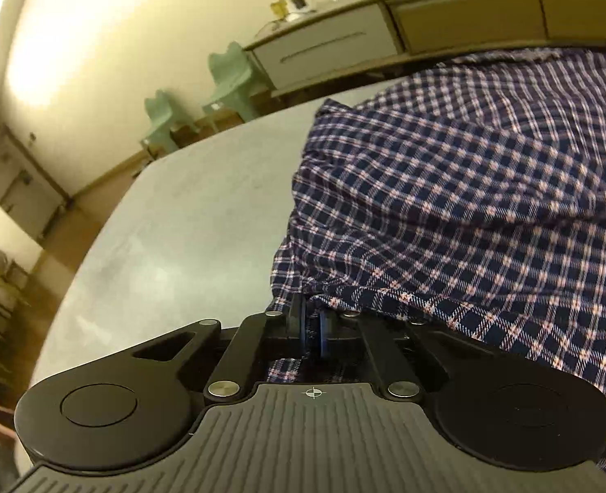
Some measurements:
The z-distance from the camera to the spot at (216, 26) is 53.0 in.
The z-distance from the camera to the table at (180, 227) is 13.1 in.
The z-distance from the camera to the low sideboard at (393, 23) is 34.2 in.
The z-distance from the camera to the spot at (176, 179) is 17.1 in.
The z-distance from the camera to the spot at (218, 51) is 58.4 in.
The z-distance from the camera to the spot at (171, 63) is 64.0 in.
